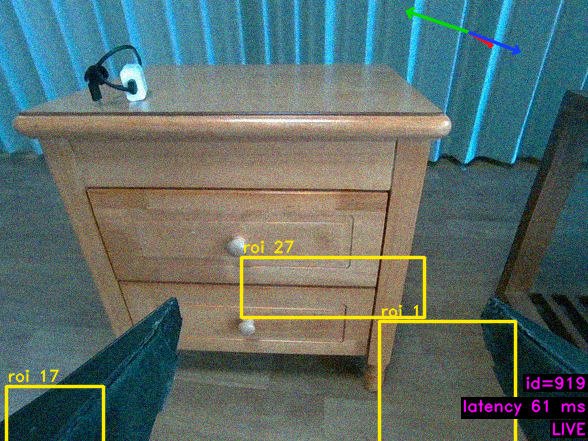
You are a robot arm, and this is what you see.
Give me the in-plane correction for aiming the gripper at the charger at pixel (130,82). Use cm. Move the gripper 20.3 cm to the left and 0.1 cm up.
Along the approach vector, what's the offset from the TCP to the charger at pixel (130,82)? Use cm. 37.7 cm more.
